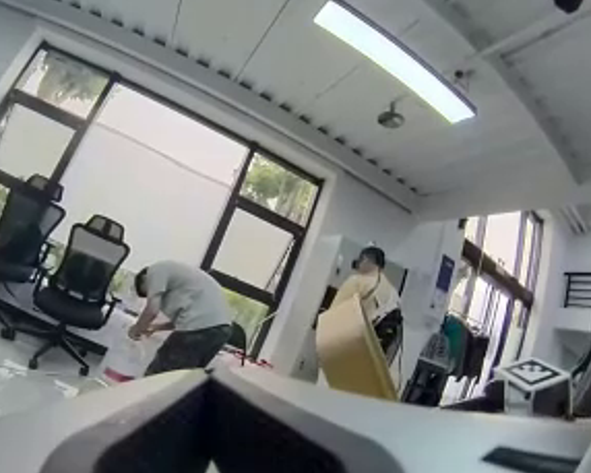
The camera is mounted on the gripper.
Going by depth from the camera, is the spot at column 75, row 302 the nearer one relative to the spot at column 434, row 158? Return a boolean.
True
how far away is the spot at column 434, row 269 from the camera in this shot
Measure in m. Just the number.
3.95
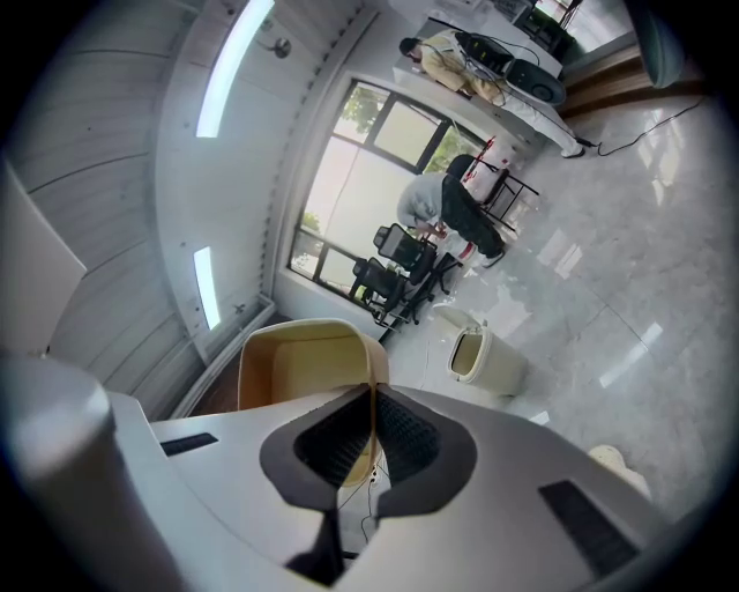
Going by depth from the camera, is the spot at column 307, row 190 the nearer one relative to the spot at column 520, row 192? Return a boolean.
False
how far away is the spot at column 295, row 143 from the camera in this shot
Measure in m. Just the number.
1.77
